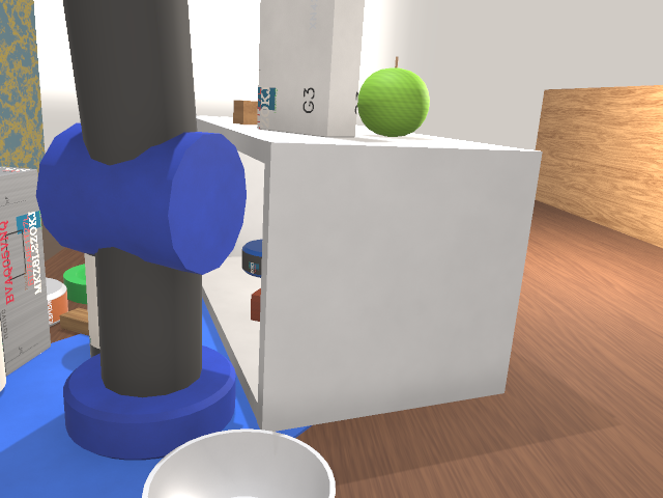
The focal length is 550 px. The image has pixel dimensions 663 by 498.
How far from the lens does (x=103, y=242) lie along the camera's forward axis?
35.7cm

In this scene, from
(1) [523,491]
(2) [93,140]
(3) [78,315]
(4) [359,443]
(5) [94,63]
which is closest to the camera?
(5) [94,63]

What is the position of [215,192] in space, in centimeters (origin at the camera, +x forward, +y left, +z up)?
(37.0, 7.8, 3.8)

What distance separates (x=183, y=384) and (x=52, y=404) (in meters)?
0.12

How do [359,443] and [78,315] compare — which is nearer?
[359,443]

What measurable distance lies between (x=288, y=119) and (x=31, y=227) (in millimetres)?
246

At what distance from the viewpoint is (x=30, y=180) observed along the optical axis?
1.556 ft

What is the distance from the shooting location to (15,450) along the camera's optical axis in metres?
0.37

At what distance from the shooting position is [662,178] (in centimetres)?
112.7

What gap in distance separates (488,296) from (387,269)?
101mm

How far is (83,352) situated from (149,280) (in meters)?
0.21

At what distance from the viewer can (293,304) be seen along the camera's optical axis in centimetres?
39.2

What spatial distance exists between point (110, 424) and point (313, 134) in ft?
0.88

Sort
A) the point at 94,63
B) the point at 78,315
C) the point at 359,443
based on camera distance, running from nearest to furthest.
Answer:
the point at 94,63, the point at 359,443, the point at 78,315

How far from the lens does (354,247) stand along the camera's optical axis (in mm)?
398

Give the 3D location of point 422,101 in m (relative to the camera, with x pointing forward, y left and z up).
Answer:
(0.493, -0.082, 0.133)

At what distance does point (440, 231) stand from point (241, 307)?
0.912ft

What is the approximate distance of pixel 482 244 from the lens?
43.9 cm

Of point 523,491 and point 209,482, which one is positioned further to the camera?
point 523,491

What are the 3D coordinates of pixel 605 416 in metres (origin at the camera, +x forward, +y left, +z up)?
(0.468, -0.235, -0.144)

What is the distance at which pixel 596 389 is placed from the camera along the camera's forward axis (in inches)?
20.25

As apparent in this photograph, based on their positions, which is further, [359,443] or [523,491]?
[359,443]

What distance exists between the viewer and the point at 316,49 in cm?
44.3
